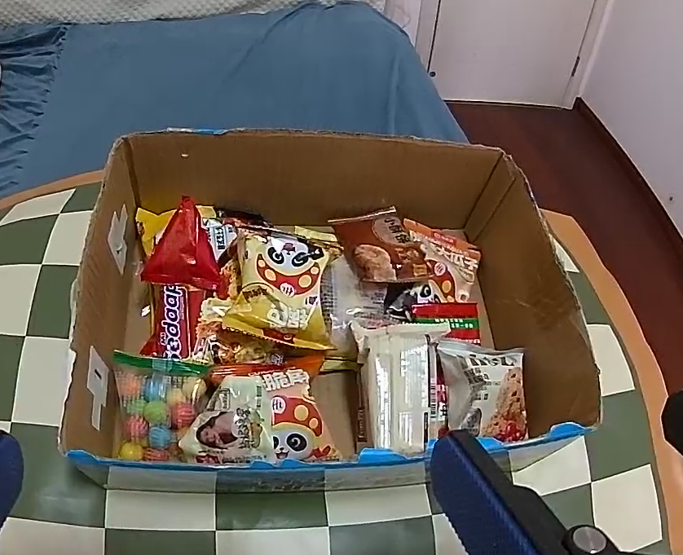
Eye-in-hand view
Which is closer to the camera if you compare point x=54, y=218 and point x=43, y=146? point x=54, y=218
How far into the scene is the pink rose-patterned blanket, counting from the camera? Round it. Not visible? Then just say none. none
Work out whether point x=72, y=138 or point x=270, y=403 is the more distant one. point x=72, y=138
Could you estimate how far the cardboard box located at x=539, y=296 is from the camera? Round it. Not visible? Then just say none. 37 cm
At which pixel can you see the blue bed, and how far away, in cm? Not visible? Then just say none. x=221, y=84, 120 cm
